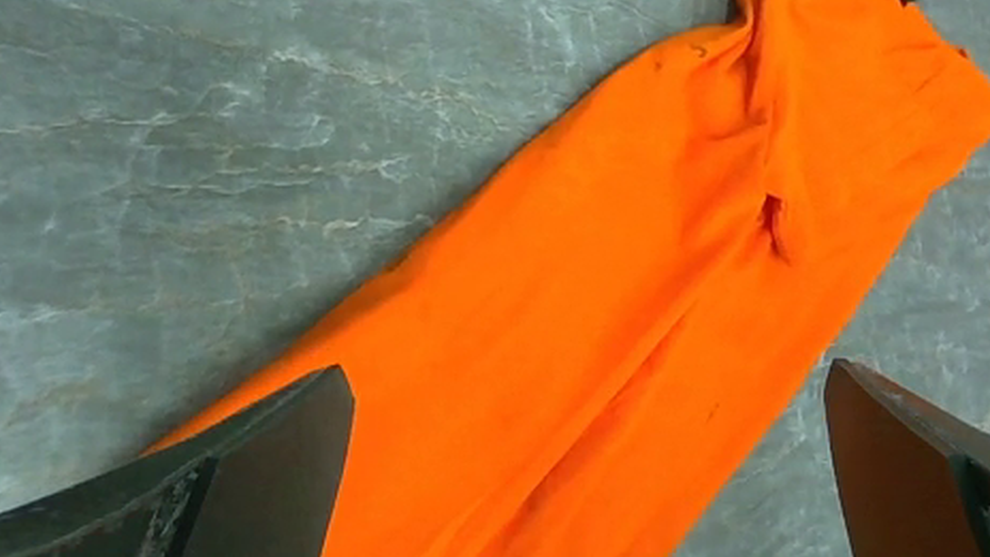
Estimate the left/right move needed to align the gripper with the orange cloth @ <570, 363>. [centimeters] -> 0.9 cm to the left.
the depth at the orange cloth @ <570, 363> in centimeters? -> 37.1 cm from the camera.
